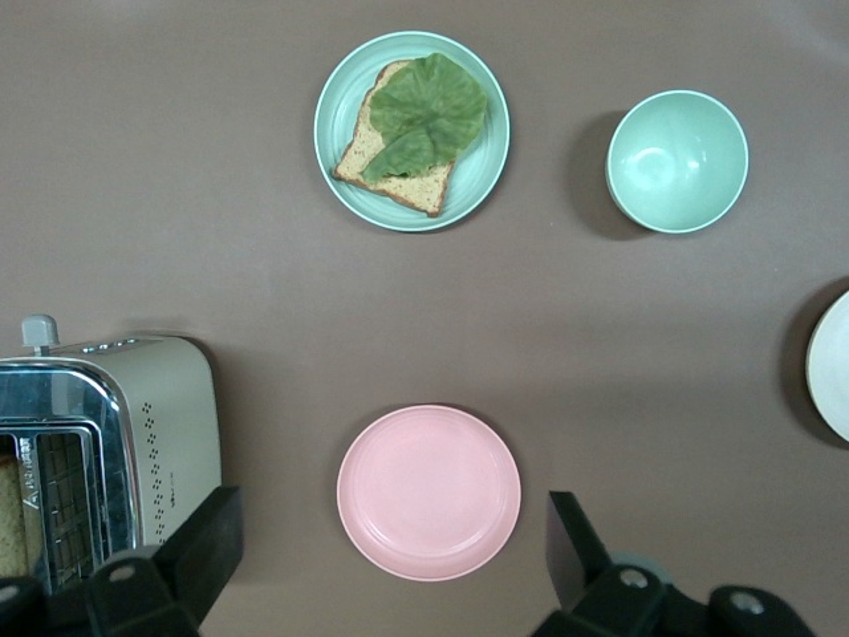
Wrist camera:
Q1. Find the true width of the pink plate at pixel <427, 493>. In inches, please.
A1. The span of the pink plate at pixel <427, 493> from edge to edge is 7.9 inches.

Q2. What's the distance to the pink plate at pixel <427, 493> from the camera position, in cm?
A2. The distance from the camera to the pink plate at pixel <427, 493> is 57.2 centimeters.

